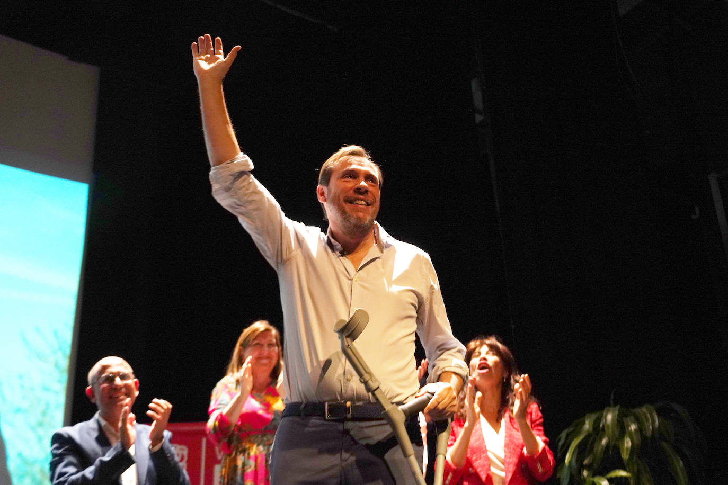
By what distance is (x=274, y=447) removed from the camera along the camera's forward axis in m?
1.36

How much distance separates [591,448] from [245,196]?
2.28 m

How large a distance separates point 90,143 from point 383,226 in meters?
1.72

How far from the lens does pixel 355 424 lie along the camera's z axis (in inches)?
51.0

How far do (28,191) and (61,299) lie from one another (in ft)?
1.82

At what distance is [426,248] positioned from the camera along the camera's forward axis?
398cm

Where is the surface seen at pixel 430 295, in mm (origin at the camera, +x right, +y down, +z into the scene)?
(168, 133, 1588)

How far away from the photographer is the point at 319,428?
1297mm

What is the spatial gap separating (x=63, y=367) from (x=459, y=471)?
195cm

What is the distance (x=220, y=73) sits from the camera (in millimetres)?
1400

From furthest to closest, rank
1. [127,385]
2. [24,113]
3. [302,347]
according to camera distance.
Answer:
[24,113], [127,385], [302,347]

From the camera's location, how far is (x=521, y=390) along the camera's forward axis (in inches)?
95.8

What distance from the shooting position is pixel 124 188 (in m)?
3.44

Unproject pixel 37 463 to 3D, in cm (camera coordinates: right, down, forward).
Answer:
(-148, 100, 284)

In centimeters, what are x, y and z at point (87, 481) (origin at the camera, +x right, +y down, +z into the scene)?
(-102, 88, 231)

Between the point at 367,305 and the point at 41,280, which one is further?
the point at 41,280

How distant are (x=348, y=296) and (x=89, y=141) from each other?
2518mm

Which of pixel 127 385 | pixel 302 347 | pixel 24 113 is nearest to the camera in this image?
pixel 302 347

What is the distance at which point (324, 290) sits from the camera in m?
1.45

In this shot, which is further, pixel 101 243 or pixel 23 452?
pixel 101 243

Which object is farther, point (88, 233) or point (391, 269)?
point (88, 233)

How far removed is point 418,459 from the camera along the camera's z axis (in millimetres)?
1338

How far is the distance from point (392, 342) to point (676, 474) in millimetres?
2084
